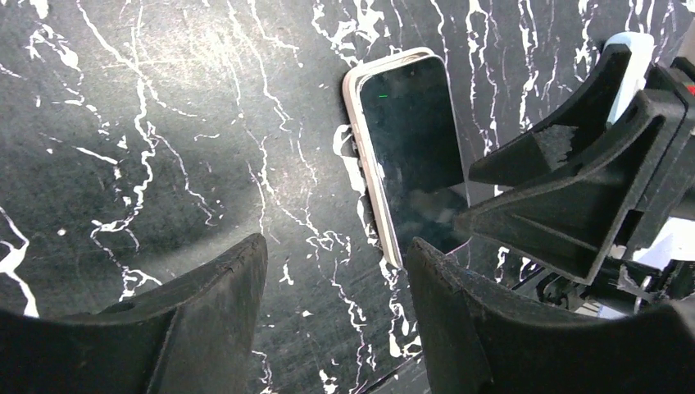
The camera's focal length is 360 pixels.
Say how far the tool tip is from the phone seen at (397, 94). roughly 13.0 cm
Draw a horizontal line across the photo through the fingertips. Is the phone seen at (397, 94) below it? no
